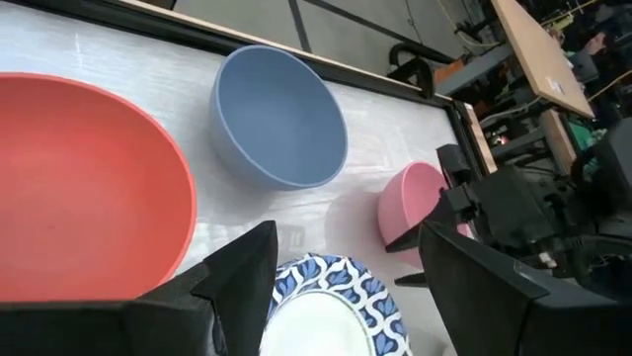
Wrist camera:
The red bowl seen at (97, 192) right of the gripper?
no
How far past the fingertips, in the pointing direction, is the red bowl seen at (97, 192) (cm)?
about 13.4 cm
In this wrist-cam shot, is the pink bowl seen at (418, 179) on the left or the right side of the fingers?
right
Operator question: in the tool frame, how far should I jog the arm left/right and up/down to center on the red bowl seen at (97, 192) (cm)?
18.5 cm to the left / 3.8 cm down
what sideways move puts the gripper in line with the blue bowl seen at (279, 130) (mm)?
59 mm to the left
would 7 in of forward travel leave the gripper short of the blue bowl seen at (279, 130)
yes
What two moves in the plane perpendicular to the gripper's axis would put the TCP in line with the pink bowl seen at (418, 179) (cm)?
13.7 cm to the right / 10.5 cm down
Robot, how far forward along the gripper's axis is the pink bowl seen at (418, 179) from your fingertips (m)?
about 0.353 m
